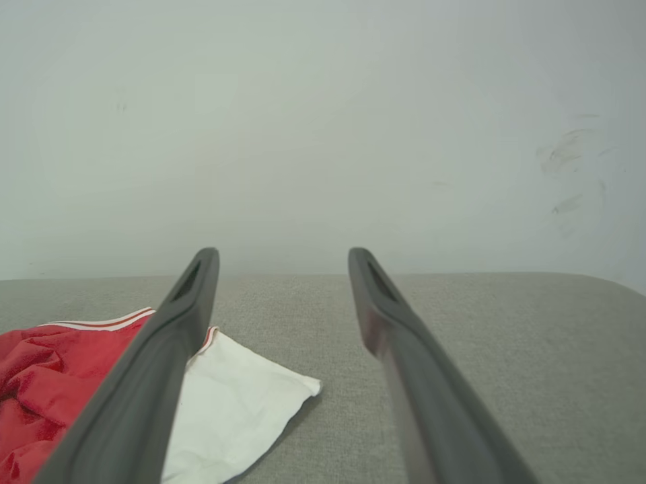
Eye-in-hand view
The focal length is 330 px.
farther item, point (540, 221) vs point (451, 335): point (540, 221)
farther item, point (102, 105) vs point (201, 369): point (102, 105)
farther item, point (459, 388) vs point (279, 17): point (279, 17)
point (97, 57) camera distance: 51.1 centimeters
